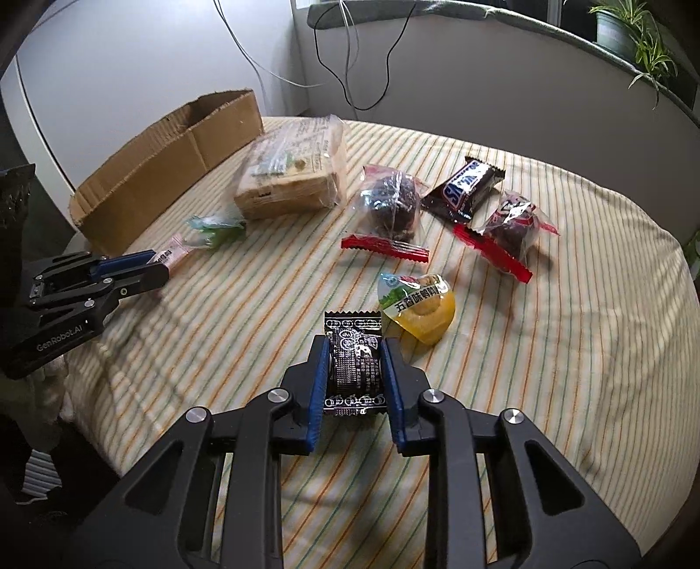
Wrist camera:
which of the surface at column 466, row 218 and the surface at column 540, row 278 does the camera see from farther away surface at column 466, row 218
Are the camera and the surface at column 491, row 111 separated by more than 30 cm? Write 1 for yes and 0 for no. 1
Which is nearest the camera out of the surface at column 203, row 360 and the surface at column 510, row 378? surface at column 510, row 378
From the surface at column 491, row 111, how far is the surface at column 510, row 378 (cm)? 56.7
